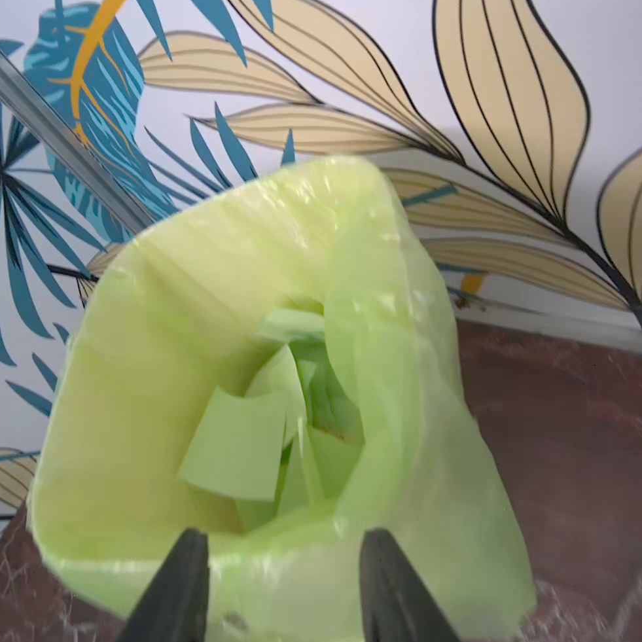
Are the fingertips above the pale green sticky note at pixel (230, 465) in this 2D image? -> No
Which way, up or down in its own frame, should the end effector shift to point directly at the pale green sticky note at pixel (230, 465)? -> Down
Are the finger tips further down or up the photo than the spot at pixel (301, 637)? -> Up
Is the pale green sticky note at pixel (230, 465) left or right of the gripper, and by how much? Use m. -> Left 0.041 m
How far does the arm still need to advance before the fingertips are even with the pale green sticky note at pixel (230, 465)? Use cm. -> About 17.6 cm
